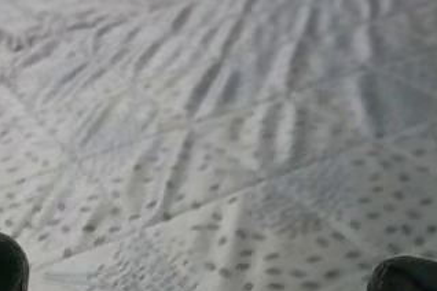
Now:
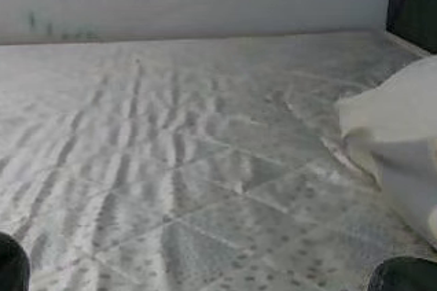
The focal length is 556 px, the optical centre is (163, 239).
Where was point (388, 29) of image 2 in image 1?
out of view
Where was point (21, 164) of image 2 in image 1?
[206, 11]
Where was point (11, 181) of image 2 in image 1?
[198, 26]
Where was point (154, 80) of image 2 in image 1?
out of view
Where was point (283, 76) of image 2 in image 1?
out of view
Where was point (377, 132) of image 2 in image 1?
out of view
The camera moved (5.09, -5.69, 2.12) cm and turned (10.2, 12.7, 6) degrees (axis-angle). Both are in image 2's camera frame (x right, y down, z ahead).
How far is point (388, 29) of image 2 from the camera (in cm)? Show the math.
In image 1: out of view, so can't triangulate
Estimated depth ≈ 127.1 cm
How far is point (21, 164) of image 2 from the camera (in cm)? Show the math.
In image 1: (206, 11)
Lens distortion: small
Without the rotation = (206, 11) rotated by (-10.2, -12.7, -6) degrees = (65, 121)
Shift in x = 65 - 21 = 44 px
Pixels from centre = 65 - 163 = -98 px
Depth = (focal length · move right - pixels from centre · move ahead) / shift = (556 · 5.09 - (-98) · 2.12) / 44 = (2830.04 - (-207.76)) / 44 = 3037.8 / 44 = 69.0 cm
